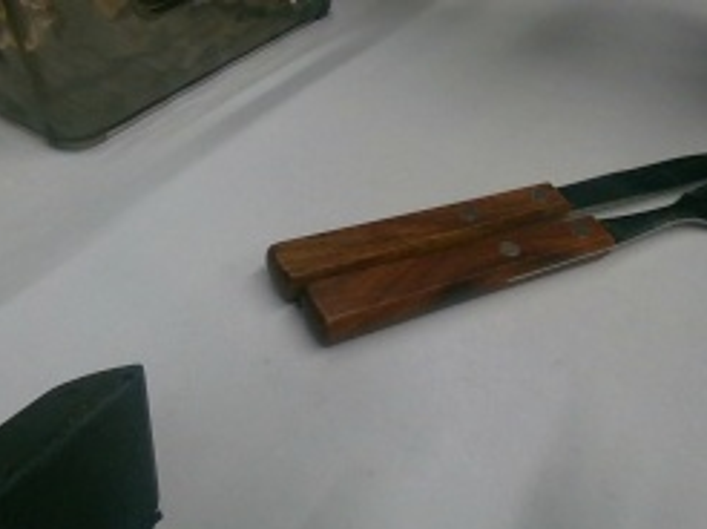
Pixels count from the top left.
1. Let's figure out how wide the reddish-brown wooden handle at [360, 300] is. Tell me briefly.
Maybe 0.6 in.
